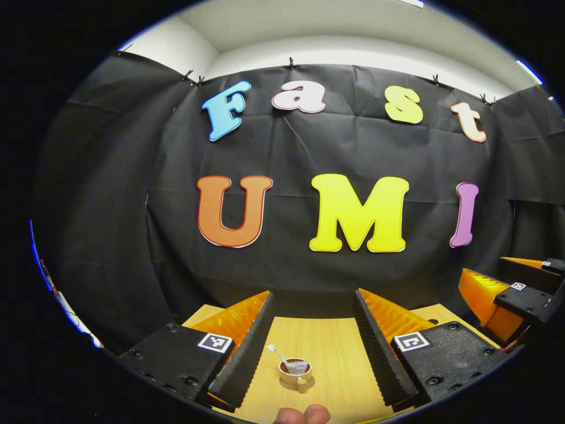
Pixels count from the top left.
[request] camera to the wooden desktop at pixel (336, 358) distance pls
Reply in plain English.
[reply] 40.4 centimeters, roughly.
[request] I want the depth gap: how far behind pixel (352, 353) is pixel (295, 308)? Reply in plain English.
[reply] 23.6 centimeters, approximately.
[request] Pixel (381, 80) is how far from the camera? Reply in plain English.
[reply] Somewhere near 61.7 centimeters.
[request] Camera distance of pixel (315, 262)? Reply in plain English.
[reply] Close to 63.9 centimeters.
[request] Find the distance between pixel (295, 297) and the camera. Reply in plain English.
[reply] 65.0 centimeters, roughly.
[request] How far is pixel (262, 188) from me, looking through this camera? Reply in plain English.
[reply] 69.7 centimeters from the camera.
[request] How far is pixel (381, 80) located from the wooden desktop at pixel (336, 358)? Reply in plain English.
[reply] Straight line: 133.1 centimeters.
